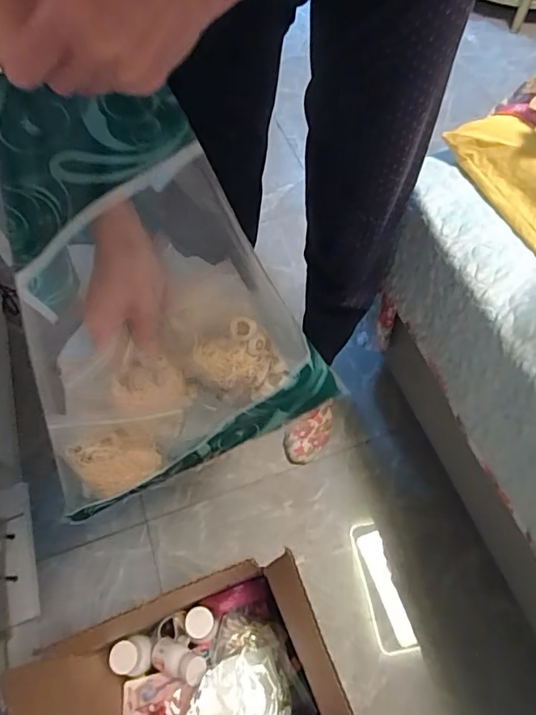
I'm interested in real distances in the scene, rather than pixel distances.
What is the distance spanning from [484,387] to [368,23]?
0.401 meters

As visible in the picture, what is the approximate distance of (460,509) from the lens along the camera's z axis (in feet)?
2.785

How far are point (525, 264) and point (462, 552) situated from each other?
496mm

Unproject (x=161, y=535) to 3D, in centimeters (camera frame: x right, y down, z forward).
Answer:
(-19.5, 32.3, 91.1)

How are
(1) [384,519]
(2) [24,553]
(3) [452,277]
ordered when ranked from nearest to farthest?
(3) [452,277], (2) [24,553], (1) [384,519]

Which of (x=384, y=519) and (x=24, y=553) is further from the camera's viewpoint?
(x=384, y=519)

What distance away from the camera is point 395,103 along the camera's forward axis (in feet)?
1.466

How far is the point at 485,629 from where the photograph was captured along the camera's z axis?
2.494 feet

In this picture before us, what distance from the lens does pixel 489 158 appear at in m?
0.583

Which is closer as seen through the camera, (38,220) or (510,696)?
(38,220)

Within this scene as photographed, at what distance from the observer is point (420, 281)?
659 millimetres

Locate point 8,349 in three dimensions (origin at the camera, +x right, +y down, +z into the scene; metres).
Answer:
(-0.565, -0.017, 1.062)

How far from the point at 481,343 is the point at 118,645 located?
63.2 cm

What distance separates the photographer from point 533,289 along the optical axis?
53.2cm

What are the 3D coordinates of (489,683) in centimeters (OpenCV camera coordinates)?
(31.8, 46.7, 74.4)

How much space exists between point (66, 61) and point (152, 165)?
0.097 m

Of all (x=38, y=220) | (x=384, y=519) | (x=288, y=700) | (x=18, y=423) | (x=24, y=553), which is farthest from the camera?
(x=18, y=423)

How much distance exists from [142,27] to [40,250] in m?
0.153

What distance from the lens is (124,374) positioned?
41.1 cm

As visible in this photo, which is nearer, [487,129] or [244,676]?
[487,129]

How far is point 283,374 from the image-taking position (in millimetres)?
465

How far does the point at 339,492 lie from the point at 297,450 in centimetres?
10.8

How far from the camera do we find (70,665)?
602 millimetres
